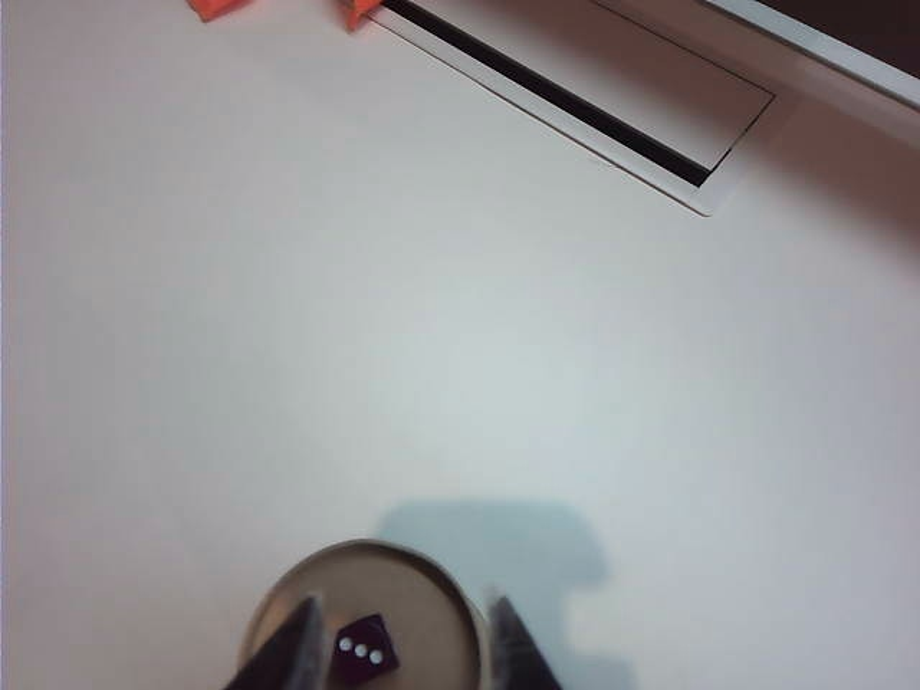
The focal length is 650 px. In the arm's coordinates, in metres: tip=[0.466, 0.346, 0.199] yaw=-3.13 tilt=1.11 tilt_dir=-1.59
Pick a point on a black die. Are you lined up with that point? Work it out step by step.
Black die: at (365, 617)
Going straight down, the gripper lands at: (413, 652)
Offset right in the image ≈ -0.011 m
Offset up in the image ≈ 0.005 m
Image right, in the arm's axes = (cos(yaw), sin(yaw)) = (cos(-3.13), sin(-3.13)) = (-1.000, -0.012)
Image up, in the arm's axes = (-sin(yaw), cos(yaw)) = (0.012, -1.000)
Move = offset right * image right + offset up * image up = -0.011 * (-1.000, -0.012) + 0.005 * (0.012, -1.000) = (0.011, -0.005) m
New position = tip + move = (0.466, 0.346) + (0.011, -0.005) = (0.477, 0.341) m
Length of the move = sqrt(0.011^2 + (-0.005)^2) = 0.012 m
Lined up (within 0.02 m)? 0.012 < 0.02, so yes
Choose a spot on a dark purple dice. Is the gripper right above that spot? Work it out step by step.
Dark purple dice: at (362, 650)
Going straight down, the gripper lands at: (413, 652)
Offset right in the image ≈ -0.010 m
Offset up in the image ≈ -0.001 m
Image right, in the arm's axes = (cos(yaw), sin(yaw)) = (cos(-3.13), sin(-3.13)) = (-1.000, -0.012)
Image up, in the arm's axes = (-sin(yaw), cos(yaw)) = (0.012, -1.000)
Move = offset right * image right + offset up * image up = -0.010 * (-1.000, -0.012) + (-0.001) * (0.012, -1.000) = (0.010, 0.001) m
New position = tip + move = (0.466, 0.346) + (0.010, 0.001) = (0.476, 0.347) m
Length of the move = sqrt(0.010^2 + 0.001^2) = 0.010 m
Lined up (within 0.02 m)? 0.010 < 0.02, so yes
